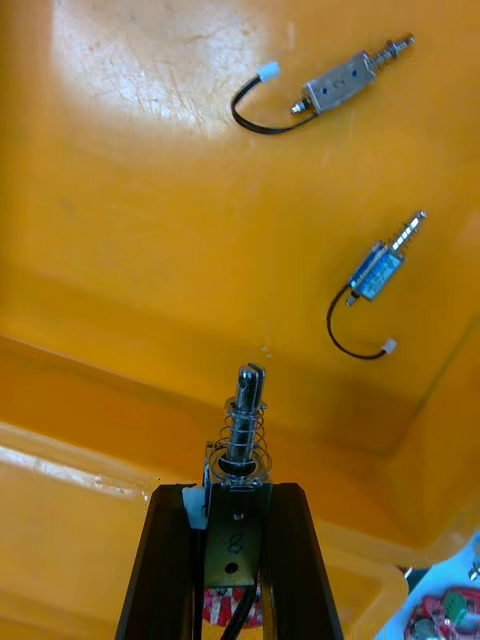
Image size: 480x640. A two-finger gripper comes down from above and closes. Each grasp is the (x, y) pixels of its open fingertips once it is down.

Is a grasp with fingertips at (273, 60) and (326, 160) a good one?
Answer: No

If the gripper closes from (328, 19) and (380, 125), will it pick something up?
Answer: Yes

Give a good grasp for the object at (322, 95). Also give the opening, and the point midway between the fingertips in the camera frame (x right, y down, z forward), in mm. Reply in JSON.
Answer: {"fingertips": [[328, 43], [361, 116]], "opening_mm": 37, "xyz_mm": [56, -112, 190]}

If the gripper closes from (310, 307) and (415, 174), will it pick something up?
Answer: No

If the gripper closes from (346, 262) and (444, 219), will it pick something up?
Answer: No

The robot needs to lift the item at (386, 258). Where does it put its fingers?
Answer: [[353, 240], [403, 276]]

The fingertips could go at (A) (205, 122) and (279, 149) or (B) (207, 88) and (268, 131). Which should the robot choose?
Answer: B

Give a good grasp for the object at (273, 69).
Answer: [[214, 88], [291, 112]]

